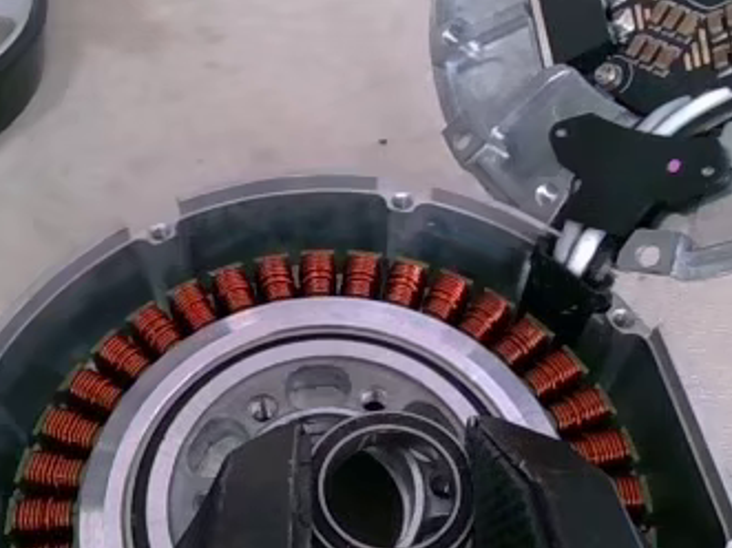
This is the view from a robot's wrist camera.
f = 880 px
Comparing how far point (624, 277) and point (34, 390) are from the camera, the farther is point (624, 277).
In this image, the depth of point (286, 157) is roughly 15.6cm.
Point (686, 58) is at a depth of 10.6cm.
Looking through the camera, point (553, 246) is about 11.0cm away.
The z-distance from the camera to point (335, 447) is 9.7cm.
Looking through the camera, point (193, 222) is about 11.3cm away.
